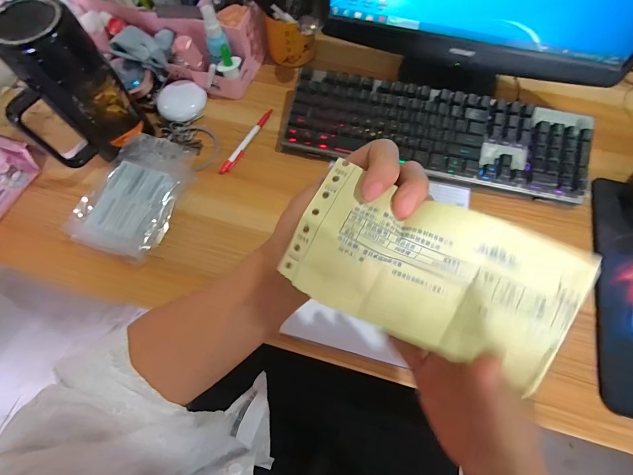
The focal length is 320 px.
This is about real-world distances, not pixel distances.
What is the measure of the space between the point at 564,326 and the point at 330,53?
0.604m

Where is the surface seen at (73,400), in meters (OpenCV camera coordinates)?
(-0.191, 0.128, 0.252)

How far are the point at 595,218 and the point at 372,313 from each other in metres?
0.445

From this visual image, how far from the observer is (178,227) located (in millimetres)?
462

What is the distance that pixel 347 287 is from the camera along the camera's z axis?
19.8cm

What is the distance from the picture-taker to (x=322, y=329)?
0.404 metres

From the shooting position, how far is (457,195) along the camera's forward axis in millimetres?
473

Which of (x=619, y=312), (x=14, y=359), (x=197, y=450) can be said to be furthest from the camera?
(x=14, y=359)

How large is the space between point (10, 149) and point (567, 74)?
2.646ft

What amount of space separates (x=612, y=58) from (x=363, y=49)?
38.6cm

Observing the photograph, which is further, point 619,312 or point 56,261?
point 56,261

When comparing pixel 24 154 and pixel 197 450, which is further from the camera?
pixel 24 154

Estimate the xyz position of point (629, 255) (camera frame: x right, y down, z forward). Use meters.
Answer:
(0.412, 0.024, 0.422)

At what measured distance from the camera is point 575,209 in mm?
455

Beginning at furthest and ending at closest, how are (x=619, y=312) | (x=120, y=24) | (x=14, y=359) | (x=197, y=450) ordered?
(x=14, y=359) → (x=120, y=24) → (x=619, y=312) → (x=197, y=450)

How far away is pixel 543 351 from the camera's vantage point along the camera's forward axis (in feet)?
0.648

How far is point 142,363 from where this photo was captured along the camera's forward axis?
0.268 meters

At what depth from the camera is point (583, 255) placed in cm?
19.0

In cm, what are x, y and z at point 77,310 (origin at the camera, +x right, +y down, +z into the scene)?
(-55.0, 16.7, 73.6)

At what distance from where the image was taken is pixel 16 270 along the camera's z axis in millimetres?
612

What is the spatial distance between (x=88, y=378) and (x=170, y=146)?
31.5 centimetres

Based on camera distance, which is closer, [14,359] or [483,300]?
[483,300]

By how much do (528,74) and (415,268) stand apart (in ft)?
1.531
